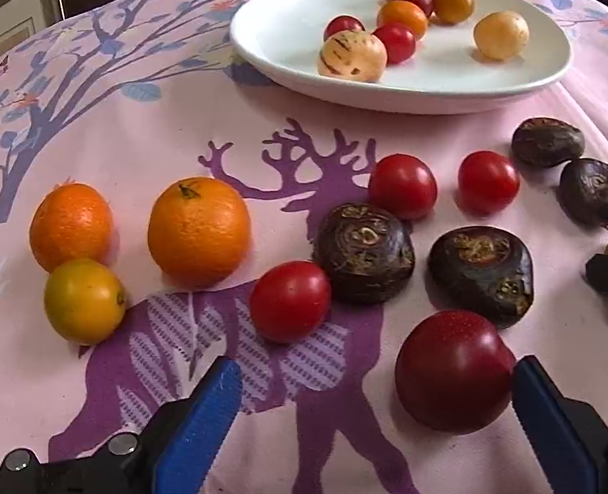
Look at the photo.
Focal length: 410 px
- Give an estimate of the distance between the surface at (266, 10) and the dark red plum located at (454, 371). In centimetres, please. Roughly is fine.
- 31 centimetres.
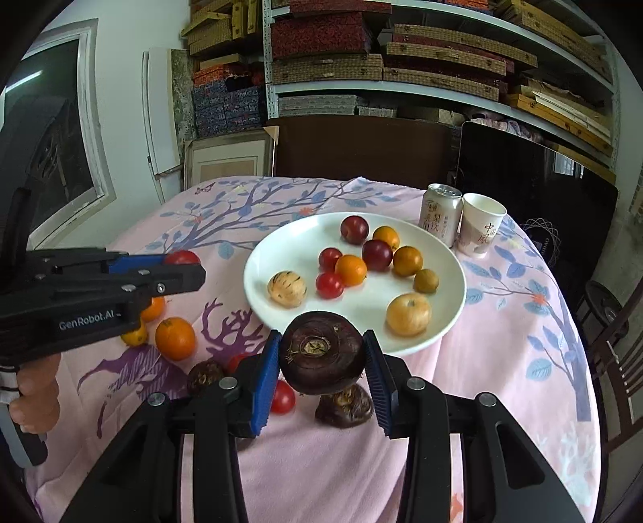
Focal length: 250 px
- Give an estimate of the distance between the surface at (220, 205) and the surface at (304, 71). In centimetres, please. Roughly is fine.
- 87 centimetres.
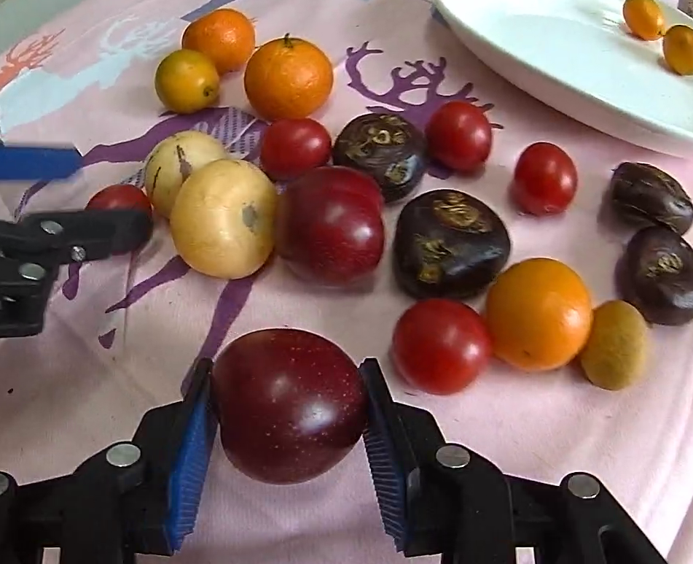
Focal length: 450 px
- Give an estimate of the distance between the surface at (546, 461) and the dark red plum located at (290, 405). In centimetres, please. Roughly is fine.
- 8 centimetres.
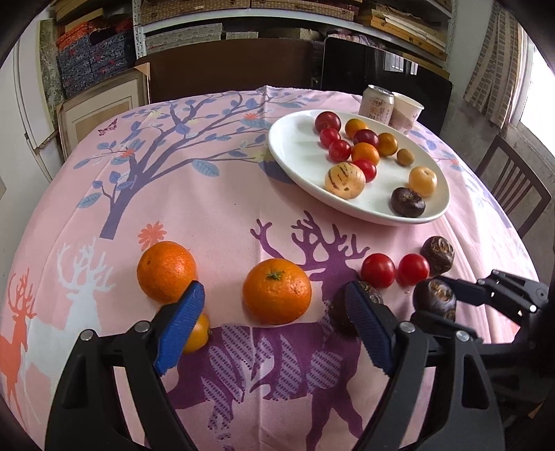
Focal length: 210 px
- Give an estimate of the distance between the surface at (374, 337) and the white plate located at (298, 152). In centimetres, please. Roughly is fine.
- 24 centimetres.
